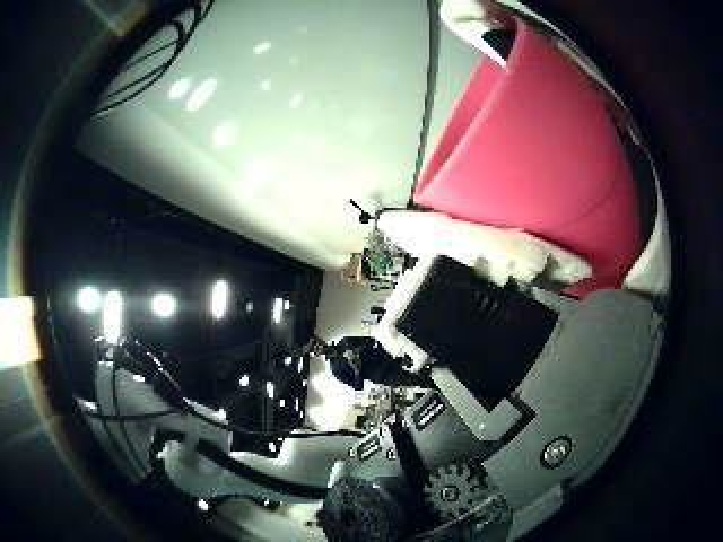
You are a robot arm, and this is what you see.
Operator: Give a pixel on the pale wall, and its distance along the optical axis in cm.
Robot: <283, 125>, 64 centimetres
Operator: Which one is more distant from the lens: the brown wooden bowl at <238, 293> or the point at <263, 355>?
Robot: not in the image
